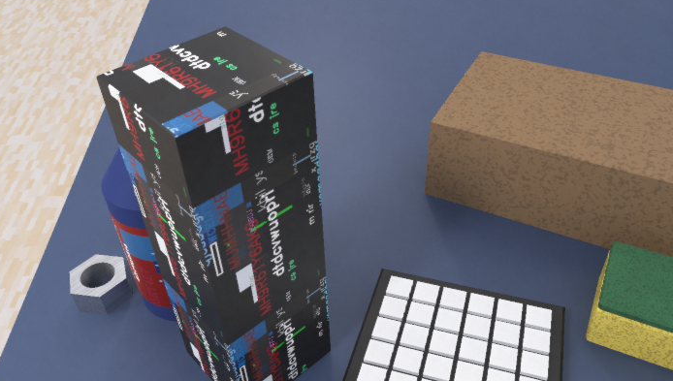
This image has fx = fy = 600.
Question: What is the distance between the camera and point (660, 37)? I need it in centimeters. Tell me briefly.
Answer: 73.5 cm from the camera.

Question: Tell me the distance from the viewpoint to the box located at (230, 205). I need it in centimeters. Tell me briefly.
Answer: Depth: 27.0 cm.

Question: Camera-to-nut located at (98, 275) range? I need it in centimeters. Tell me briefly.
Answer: Somewhere near 45.2 cm.

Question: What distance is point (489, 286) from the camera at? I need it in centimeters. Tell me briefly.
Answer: 44.2 cm.

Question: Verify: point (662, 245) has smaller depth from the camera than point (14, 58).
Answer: yes

